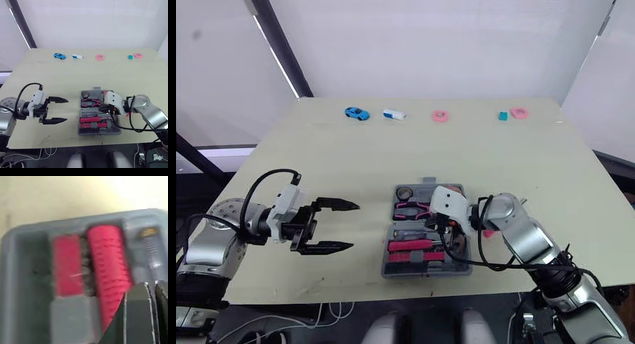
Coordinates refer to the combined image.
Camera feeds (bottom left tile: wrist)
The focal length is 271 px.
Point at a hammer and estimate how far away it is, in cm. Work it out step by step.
Position in the image: (109, 260)
Edges: (95, 280), (129, 274)
Apparent size = √((129 − 95)² + (280 − 274)²) = 35 px
Actual size ≈ 2.1 cm
Distance = focal length × actual size / apparent size = 271 × 2.1 / 35 = 16.3 cm
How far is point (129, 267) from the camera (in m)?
0.18
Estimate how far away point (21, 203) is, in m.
0.22
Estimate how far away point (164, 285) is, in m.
0.09
